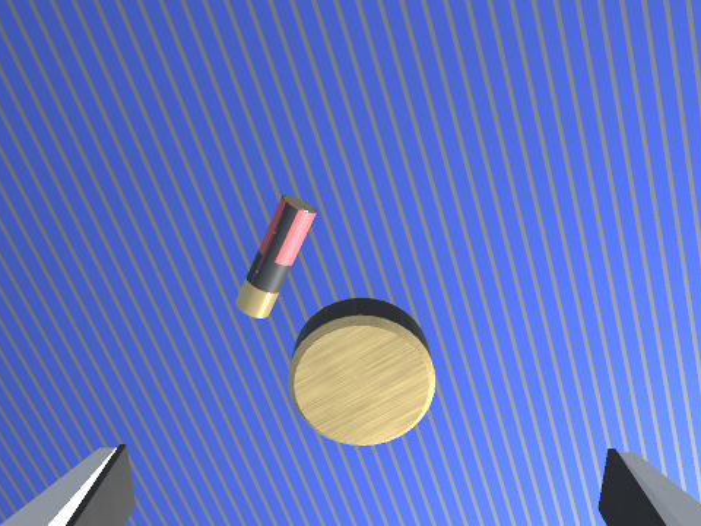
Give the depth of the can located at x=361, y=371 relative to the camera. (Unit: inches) It's roughly 12.4 in from the lens.
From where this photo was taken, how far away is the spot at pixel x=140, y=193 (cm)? Somewhere near 32.0 cm.
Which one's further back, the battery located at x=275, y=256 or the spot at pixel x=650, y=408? My answer is the spot at pixel x=650, y=408.
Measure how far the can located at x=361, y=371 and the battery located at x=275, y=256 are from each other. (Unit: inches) Approximately 3.2 in.
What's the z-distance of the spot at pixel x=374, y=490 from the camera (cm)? Somewhere near 38.4 cm.
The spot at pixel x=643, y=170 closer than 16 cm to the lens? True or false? False
